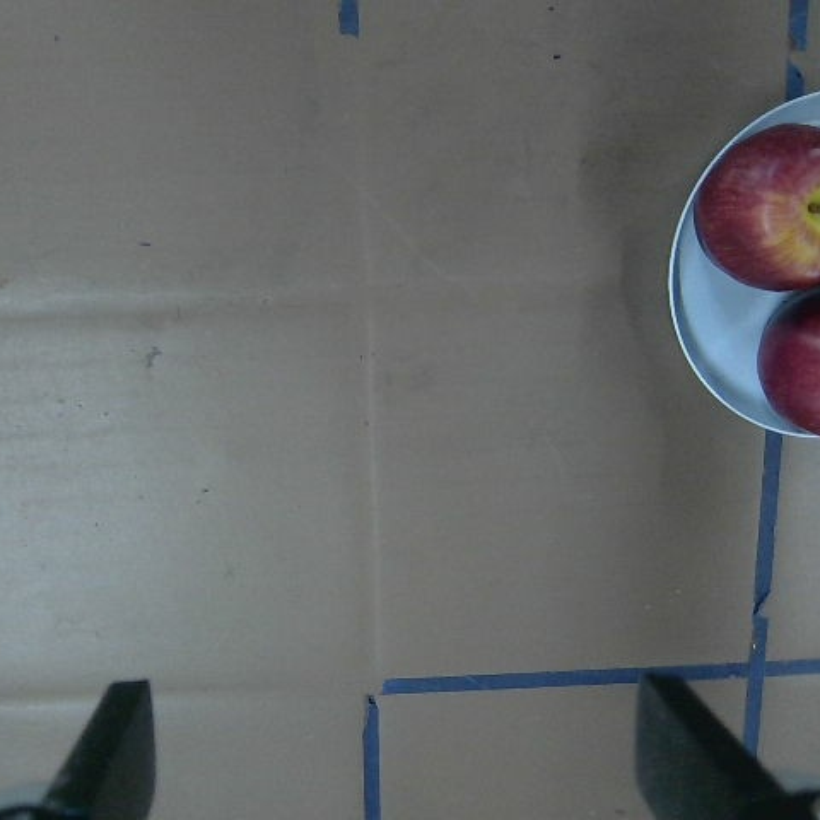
Left or right of the gripper: the apple at (x=784, y=204)? Answer in a sentence.
From the hand's current position, the apple at (x=784, y=204) is to the right.
Along the gripper frame's vertical axis, how far is the apple at (x=784, y=204) from where the gripper points? Answer in centimeters. Answer in a sentence.
Aligning the fingers with the apple at (x=784, y=204), as seen in the wrist camera, takes a vertical move of 13.2 centimetres up.
